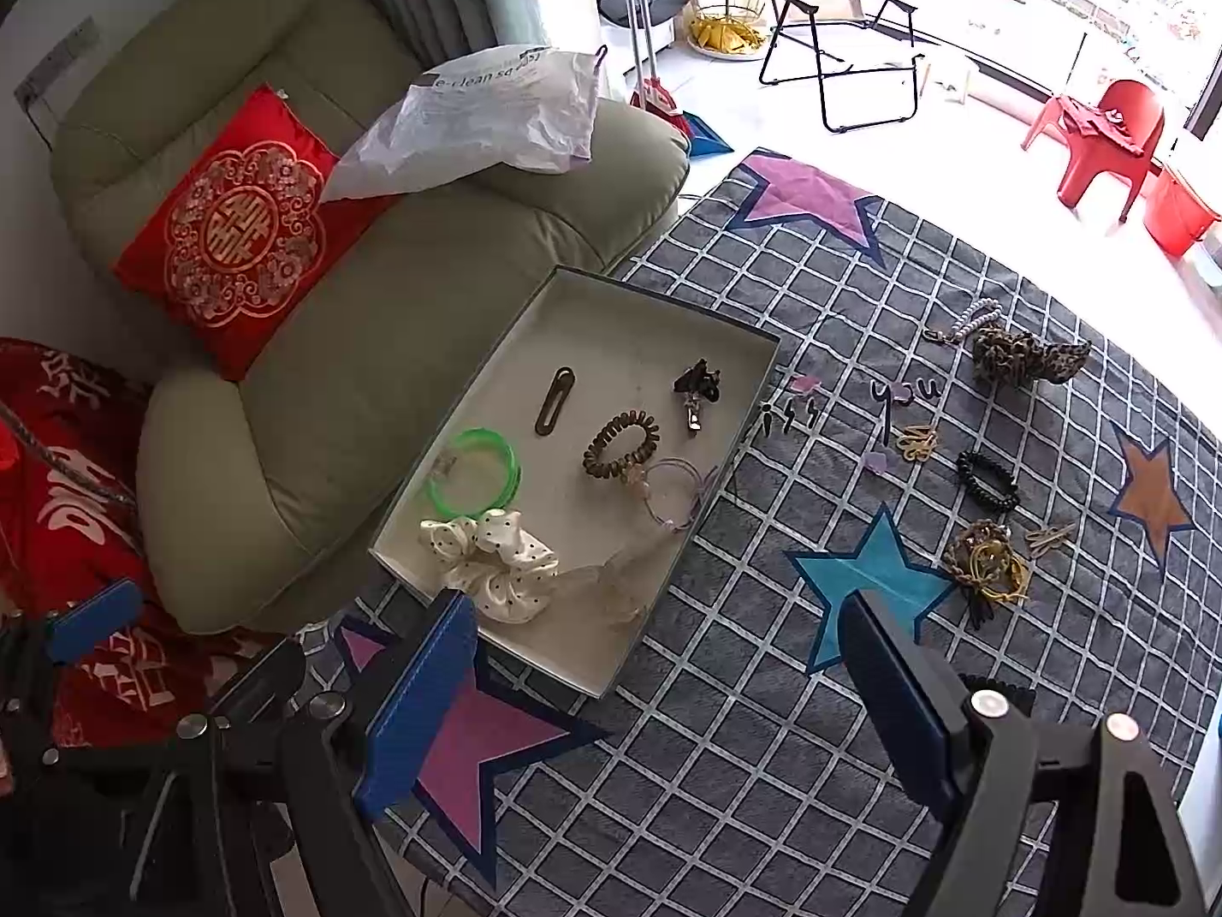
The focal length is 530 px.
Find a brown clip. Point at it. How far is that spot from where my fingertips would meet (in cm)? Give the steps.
Where the fingertips would meet: at (659, 603), depth ≈ 12.9 cm
Brown clip: at (562, 385), depth ≈ 42.4 cm
Forward = object depth − fingertip depth = 42.4 − 12.9 = 29.5 cm
Right of the fingertips ≈ -7.6 cm
Down from the fingertips ≈ -9.6 cm
Straight-line distance = √(forward² + right² + down²) = √(29.5² + (-7.6)² + (-9.6)²) = 31.9 cm
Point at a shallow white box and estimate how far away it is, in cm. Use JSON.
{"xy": [624, 338], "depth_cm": 44.3}
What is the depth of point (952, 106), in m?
1.51
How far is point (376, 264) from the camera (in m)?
0.65
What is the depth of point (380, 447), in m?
0.57
